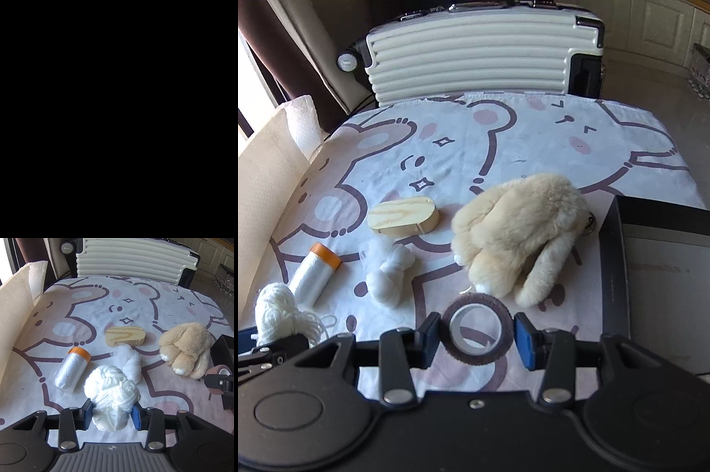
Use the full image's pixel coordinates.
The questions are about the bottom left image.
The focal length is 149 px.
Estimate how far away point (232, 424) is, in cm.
25.1
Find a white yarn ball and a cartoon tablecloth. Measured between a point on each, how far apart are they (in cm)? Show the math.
White yarn ball: at (112, 391), depth ≈ 13.3 cm
Cartoon tablecloth: at (92, 306), depth ≈ 41.3 cm
Offset across the image ≈ 21.3 cm
Depth offset = 41.3 − 13.3 = 28.0 cm
Total distance = √(offset across the image² + depth offset²) = √(21.3² + 28.0²) = 35.2 cm
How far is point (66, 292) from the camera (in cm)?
45.5
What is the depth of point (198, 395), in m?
0.287
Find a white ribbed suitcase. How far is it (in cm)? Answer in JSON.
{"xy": [132, 256], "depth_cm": 43.1}
